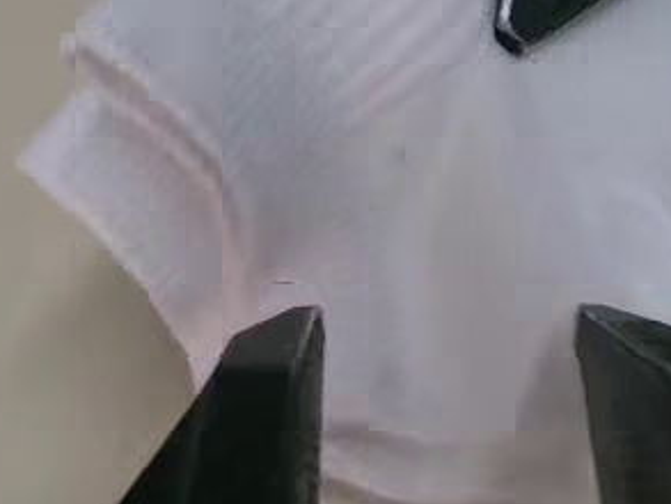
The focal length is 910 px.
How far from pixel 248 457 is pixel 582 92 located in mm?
89

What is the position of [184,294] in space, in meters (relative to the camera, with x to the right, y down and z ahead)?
(-0.018, 0.005, 0.112)

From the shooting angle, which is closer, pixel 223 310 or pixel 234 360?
pixel 234 360

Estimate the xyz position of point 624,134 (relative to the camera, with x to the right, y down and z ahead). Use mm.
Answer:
(43, -18, 134)

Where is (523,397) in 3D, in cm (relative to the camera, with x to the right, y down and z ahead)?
(2.4, 1.8, 11.3)

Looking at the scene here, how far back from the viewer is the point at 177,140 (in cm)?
10.6

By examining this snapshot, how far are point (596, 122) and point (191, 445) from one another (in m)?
0.09

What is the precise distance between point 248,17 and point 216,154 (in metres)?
0.02

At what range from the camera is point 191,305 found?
11.2 centimetres

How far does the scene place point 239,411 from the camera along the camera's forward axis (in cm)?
7.2

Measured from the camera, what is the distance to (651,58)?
14.0cm

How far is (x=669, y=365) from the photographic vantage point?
76 mm

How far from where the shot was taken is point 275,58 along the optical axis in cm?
11.9

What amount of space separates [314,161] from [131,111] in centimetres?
2.6

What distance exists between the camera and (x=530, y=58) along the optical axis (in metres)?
0.14

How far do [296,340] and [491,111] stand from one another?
61 millimetres

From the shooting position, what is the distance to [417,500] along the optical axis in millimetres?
115

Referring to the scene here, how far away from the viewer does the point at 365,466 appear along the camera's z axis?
0.11 metres

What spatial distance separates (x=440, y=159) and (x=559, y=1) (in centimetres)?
3.2
